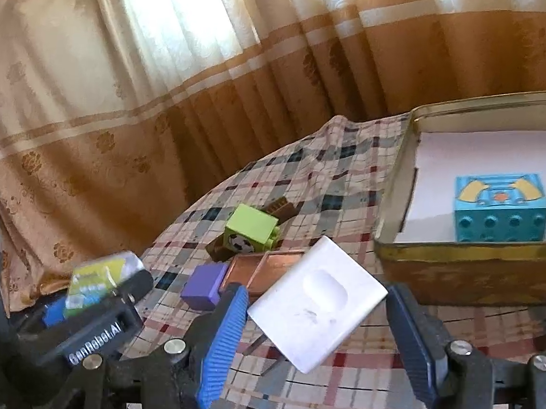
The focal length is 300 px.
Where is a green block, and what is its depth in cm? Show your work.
Location: (252, 230)
Opposite edges: (227, 222), (274, 242)
Apparent size = sqrt((274 - 227)^2 + (242 - 222)^2) = 51 px
Physical size: about 4.4 cm
Distance from the camera = focal length * physical size / apparent size = 300 * 4.4 / 51 = 25.9 cm
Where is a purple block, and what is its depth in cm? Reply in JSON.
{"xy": [200, 292], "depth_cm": 22.7}
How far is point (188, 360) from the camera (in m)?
0.071
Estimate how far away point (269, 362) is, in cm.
17.4
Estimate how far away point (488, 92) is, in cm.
43.7
